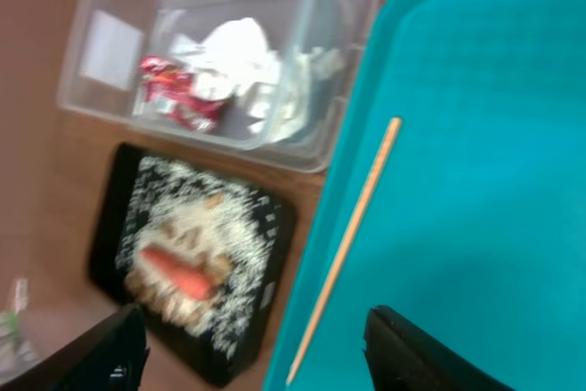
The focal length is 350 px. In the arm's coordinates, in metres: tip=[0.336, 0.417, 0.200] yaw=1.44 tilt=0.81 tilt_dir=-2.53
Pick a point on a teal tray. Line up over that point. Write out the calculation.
Teal tray: pixel (498, 217)
Going straight down, the gripper lands at: (415, 273)
Gap right in the picture ≈ 0.054 m
Gap up in the picture ≈ 0.039 m
Picture right, in the arm's axes = (cos(yaw), sin(yaw)) = (cos(1.44), sin(1.44)) = (0.130, 0.991)
Picture up, in the arm's axes = (-sin(yaw), cos(yaw)) = (-0.991, 0.130)
Move = gap right × picture right + gap up × picture up = 0.054 × (0.130, 0.991) + 0.039 × (-0.991, 0.130) = (-0.032, 0.059) m
New position = tip + move = (0.336, 0.417) + (-0.032, 0.059) = (0.304, 0.476) m
Distance to move = √((-0.032)² + 0.059²) = 0.067 m
Lined up before moving (within 0.02 m)? 0.067 ≥ 0.02, so no
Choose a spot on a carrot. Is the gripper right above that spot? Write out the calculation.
Carrot: pixel (180, 276)
Going straight down, the gripper lands at: (415, 273)
Gap right in the picture ≈ -0.224 m
Gap up in the picture ≈ -0.014 m
Picture right, in the arm's axes = (cos(yaw), sin(yaw)) = (cos(1.44), sin(1.44)) = (0.130, 0.991)
Picture up, in the arm's axes = (-sin(yaw), cos(yaw)) = (-0.991, 0.130)
Move = gap right × picture right + gap up × picture up = -0.224 × (0.130, 0.991) + (-0.014) × (-0.991, 0.130) = (-0.015, -0.224) m
New position = tip + move = (0.336, 0.417) + (-0.015, -0.224) = (0.321, 0.193) m
Distance to move = √((-0.015)² + (-0.224)²) = 0.225 m
Lined up (within 0.02 m)? 0.225 ≥ 0.02, so no
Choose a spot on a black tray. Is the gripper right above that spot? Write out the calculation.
Black tray: pixel (112, 217)
Going straight down, the gripper lands at: (415, 273)
Gap right in the picture ≈ -0.375 m
Gap up in the picture ≈ 0.053 m
Picture right, in the arm's axes = (cos(yaw), sin(yaw)) = (cos(1.44), sin(1.44)) = (0.130, 0.991)
Picture up, in the arm's axes = (-sin(yaw), cos(yaw)) = (-0.991, 0.130)
Move = gap right × picture right + gap up × picture up = -0.375 × (0.130, 0.991) + 0.053 × (-0.991, 0.130) = (-0.101, -0.365) m
New position = tip + move = (0.336, 0.417) + (-0.101, -0.365) = (0.235, 0.052) m
Distance to move = √((-0.101)² + (-0.365)²) = 0.379 m
Lined up (within 0.02 m)? 0.379 ≥ 0.02, so no
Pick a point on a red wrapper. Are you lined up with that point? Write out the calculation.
Red wrapper: pixel (177, 88)
Going straight down, the gripper lands at: (415, 273)
Gap right in the picture ≈ -0.233 m
Gap up in the picture ≈ 0.192 m
Picture right, in the arm's axes = (cos(yaw), sin(yaw)) = (cos(1.44), sin(1.44)) = (0.130, 0.991)
Picture up, in the arm's axes = (-sin(yaw), cos(yaw)) = (-0.991, 0.130)
Move = gap right × picture right + gap up × picture up = -0.233 × (0.130, 0.991) + 0.192 × (-0.991, 0.130) = (-0.221, -0.206) m
New position = tip + move = (0.336, 0.417) + (-0.221, -0.206) = (0.115, 0.211) m
Distance to move = √((-0.221)² + (-0.206)²) = 0.302 m
Lined up (within 0.02 m)? 0.302 ≥ 0.02, so no
